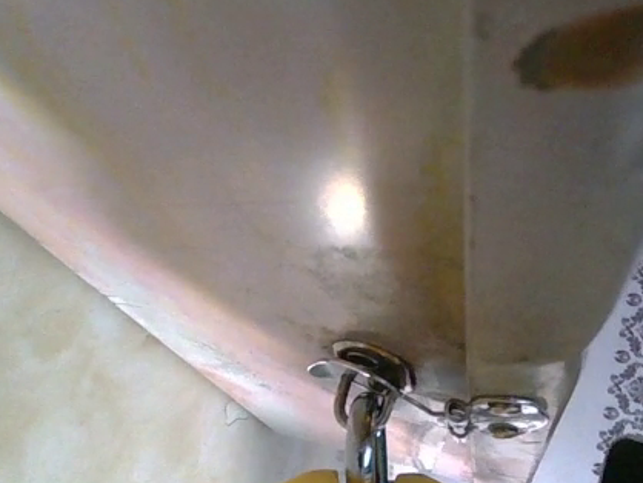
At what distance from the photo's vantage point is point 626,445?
0.162 meters

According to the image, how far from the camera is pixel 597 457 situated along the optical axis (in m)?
0.593

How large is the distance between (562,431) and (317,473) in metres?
0.599

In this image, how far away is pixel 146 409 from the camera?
138mm

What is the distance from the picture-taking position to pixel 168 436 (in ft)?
0.486

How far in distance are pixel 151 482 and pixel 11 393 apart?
0.055m

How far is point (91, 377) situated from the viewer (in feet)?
0.391

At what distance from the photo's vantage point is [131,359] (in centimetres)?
13.0

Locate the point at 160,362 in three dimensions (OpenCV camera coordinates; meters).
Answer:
(-0.037, 0.028, 0.141)

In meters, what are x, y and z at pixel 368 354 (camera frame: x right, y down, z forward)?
(0.007, 0.017, 0.089)

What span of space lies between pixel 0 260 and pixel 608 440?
63.7cm

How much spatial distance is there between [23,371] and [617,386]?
61.9 centimetres

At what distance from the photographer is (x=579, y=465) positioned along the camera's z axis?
599 millimetres

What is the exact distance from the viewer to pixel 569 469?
60.1 cm

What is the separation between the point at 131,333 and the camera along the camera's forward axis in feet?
0.424

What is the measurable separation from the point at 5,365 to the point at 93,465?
0.116 feet

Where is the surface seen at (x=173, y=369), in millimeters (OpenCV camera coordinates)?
(-36, 31, 146)
